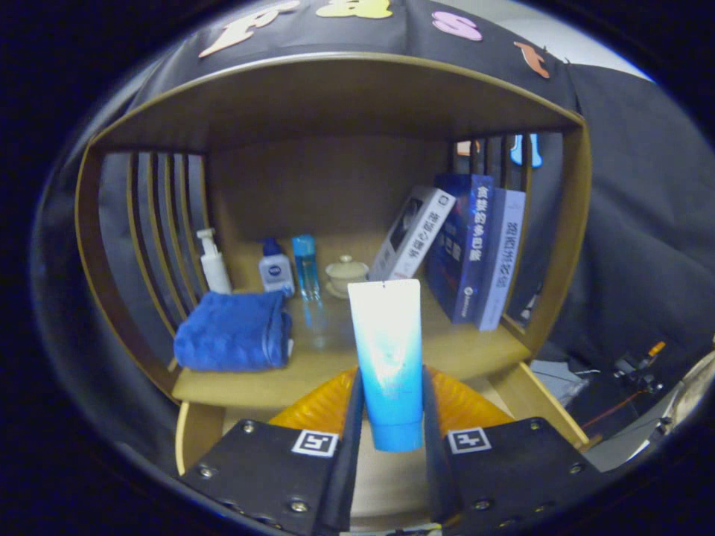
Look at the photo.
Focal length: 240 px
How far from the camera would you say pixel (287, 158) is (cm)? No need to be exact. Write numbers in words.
Forty-three centimetres

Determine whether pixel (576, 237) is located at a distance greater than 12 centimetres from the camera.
Yep

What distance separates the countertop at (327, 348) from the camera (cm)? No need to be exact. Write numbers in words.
Thirty-four centimetres

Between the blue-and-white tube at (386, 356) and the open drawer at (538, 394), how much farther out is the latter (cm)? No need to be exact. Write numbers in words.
Eleven centimetres

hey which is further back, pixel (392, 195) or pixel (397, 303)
Pixel (392, 195)

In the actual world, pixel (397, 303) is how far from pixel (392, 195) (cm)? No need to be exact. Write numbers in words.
Forty-three centimetres

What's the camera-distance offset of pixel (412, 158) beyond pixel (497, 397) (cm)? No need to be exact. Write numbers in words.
Fifteen centimetres

